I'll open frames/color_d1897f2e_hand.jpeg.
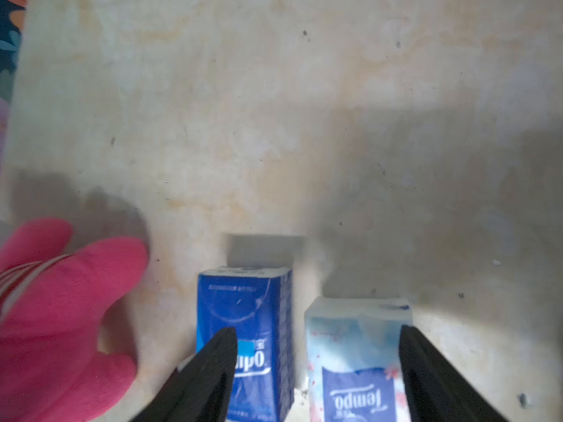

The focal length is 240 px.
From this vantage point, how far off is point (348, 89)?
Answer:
It's about 140 mm away.
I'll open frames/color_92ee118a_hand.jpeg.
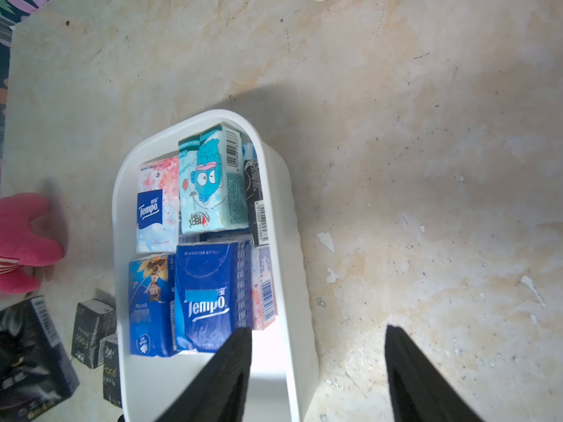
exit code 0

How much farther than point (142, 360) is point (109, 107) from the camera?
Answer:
Looks like 142 mm.
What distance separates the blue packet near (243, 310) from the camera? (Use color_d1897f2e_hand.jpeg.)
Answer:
Close to 129 mm.
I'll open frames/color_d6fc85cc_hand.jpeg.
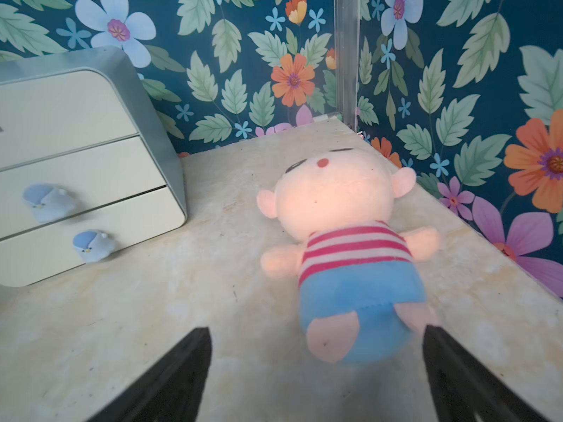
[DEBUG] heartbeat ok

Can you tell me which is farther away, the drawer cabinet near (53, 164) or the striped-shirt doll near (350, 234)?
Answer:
The drawer cabinet is the more distant one.
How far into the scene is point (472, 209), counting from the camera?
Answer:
Depth: 275 mm.
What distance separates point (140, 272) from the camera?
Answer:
Maybe 264 mm.
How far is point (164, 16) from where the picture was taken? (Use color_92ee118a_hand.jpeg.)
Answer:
Point (164, 16) sits about 318 mm away.
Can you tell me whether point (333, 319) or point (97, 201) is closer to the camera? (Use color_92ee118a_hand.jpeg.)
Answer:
It's point (333, 319).
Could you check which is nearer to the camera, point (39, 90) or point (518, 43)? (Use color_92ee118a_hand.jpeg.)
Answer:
Going with point (518, 43).
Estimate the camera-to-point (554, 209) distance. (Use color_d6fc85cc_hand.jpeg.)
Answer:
Maybe 193 mm.
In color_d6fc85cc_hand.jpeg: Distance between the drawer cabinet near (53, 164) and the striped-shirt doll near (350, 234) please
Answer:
I get 233 mm.
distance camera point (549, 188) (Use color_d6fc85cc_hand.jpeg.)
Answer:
It's 192 mm away.
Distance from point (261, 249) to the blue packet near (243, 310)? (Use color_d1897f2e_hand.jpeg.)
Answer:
Roughly 40 mm.
